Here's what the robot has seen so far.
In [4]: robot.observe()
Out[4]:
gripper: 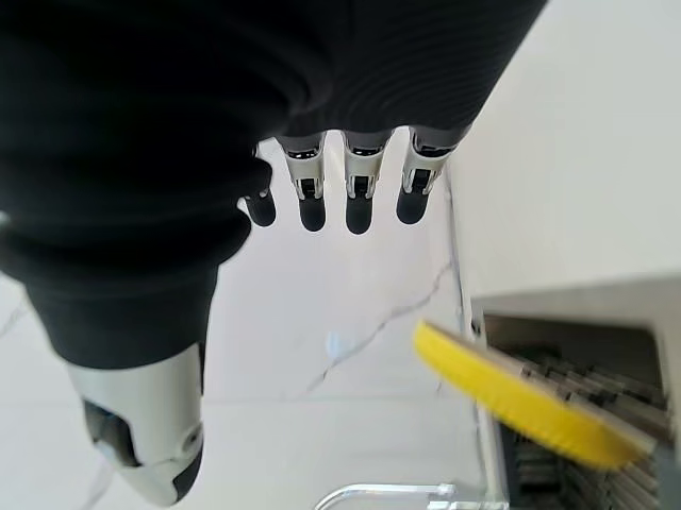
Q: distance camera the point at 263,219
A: 0.181 metres.
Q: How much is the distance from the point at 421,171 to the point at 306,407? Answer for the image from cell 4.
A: 0.558 metres.
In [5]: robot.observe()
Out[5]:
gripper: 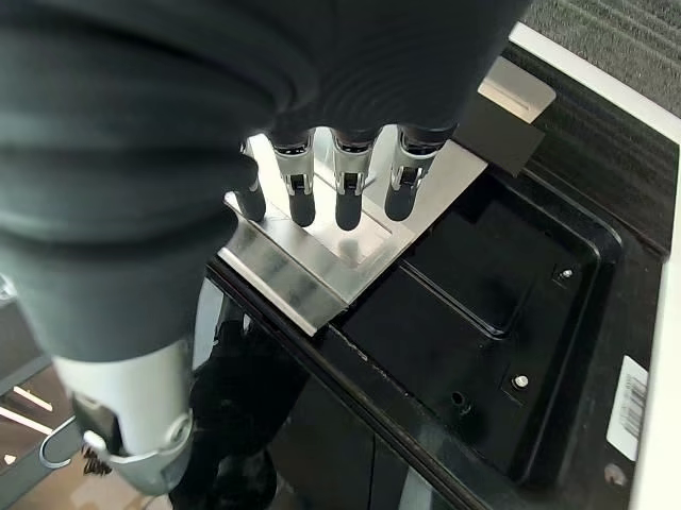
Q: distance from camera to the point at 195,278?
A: 0.069 metres.
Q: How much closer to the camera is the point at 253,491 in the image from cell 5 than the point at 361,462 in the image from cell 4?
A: 0.470 metres.
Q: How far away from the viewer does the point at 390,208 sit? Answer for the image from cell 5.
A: 0.175 metres.
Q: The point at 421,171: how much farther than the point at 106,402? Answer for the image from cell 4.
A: 0.090 metres.
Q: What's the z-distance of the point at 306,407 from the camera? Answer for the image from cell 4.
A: 0.621 metres.
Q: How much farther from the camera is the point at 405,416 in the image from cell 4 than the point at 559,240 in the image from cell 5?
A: 0.359 metres.
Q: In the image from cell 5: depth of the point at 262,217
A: 0.189 metres.
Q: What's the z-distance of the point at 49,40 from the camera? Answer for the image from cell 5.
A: 0.040 metres.
